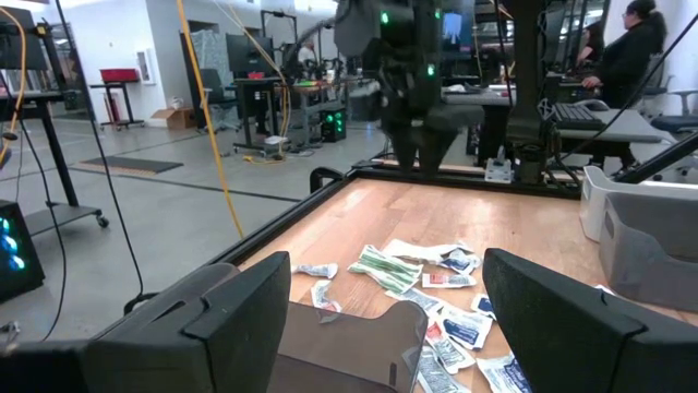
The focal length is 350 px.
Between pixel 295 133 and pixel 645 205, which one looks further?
pixel 295 133

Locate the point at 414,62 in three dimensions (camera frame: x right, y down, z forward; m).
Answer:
(0.070, -0.153, 0.391)

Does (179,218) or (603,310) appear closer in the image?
(603,310)

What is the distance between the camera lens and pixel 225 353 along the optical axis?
0.215ft

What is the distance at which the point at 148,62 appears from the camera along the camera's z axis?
4.871 meters

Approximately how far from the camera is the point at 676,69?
10.500 feet

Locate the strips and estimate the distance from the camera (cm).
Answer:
[387, 268], 44.3 cm

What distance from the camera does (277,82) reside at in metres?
4.237

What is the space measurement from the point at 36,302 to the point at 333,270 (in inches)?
82.13

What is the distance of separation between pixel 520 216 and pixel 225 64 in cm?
459.8

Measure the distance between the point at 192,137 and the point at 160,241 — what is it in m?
3.213

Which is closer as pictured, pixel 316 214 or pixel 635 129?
pixel 316 214

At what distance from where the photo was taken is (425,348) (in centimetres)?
31.4

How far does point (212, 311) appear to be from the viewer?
68mm

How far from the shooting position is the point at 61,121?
192.76 inches

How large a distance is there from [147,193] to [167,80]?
101.55 inches

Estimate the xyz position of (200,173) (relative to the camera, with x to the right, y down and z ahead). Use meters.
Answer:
(-1.561, -0.278, 3.617)

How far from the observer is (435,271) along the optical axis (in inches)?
17.03
